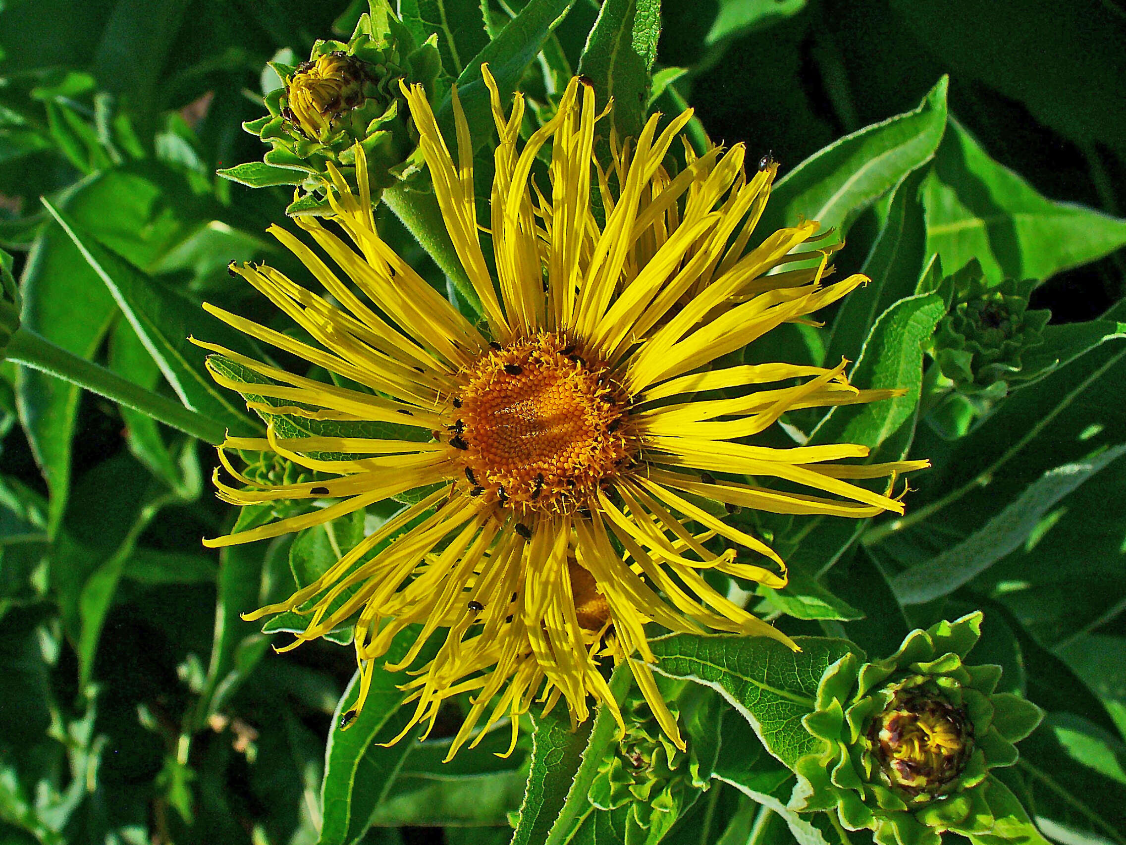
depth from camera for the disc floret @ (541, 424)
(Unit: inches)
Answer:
The disc floret @ (541, 424) appears at a camera distance of 6.5 inches.
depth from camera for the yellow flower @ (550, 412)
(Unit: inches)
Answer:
The yellow flower @ (550, 412) appears at a camera distance of 6.4 inches.
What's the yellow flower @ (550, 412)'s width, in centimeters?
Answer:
Width-wise, the yellow flower @ (550, 412) comes in at 7.4 centimeters.
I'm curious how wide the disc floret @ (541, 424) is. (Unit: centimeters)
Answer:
The breadth of the disc floret @ (541, 424) is about 2.1 centimeters.
